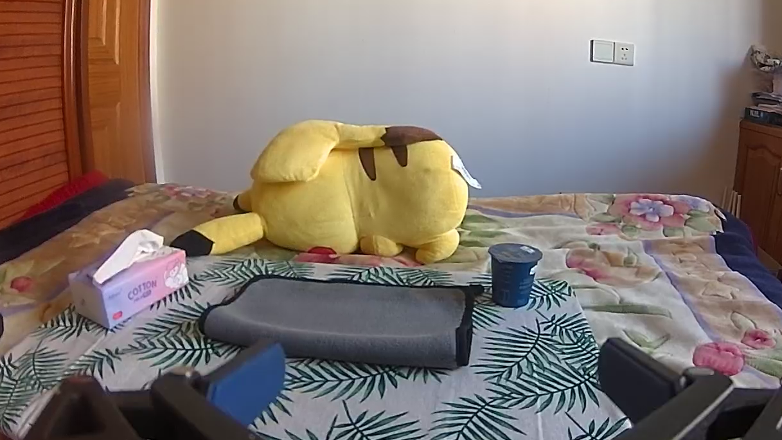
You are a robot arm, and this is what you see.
What is the true length of the dark blue cup at (514,263), not its size in pixels? Measure in mm. Just the number.
79
Would you mind estimating how wide the dark blue cup at (514,263) is? Measure in mm. Just the number.
52
Which is further into the scene, the dark blue cup at (514,263) or the floral blanket at (646,275)?
floral blanket
